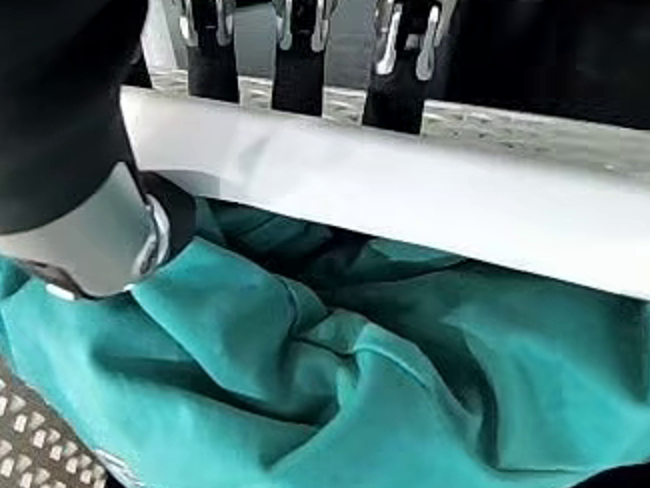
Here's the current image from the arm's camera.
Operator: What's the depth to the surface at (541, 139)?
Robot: 183 millimetres
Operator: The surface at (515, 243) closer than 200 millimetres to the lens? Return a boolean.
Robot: true
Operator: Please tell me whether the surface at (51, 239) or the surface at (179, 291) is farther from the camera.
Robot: the surface at (179, 291)
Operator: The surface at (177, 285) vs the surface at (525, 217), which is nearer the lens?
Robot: the surface at (525, 217)
